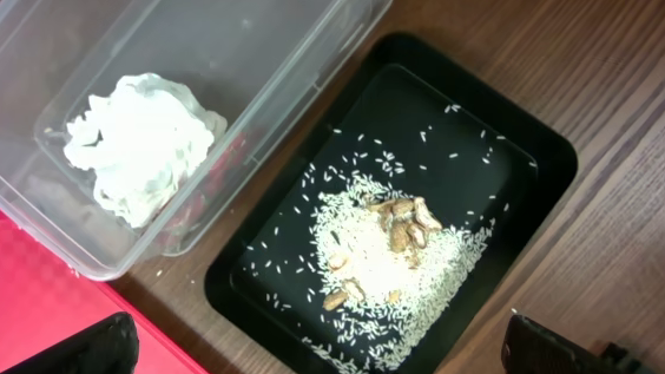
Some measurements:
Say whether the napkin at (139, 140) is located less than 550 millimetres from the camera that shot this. Yes.
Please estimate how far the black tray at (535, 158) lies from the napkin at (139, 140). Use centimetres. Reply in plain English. In the real scene, the black tray at (535, 158) and the napkin at (139, 140) are separated by 33 centimetres, point to point.
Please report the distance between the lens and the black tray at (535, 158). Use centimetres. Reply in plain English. The black tray at (535, 158) lies at roughly 33 centimetres from the camera.
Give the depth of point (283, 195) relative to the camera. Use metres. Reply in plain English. Along the camera's viewing axis, point (283, 195) is 0.33 metres out.
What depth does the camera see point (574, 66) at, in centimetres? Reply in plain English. Along the camera's viewing axis, point (574, 66) is 34 centimetres out.
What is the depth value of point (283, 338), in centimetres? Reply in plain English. The camera sees point (283, 338) at a depth of 32 centimetres.
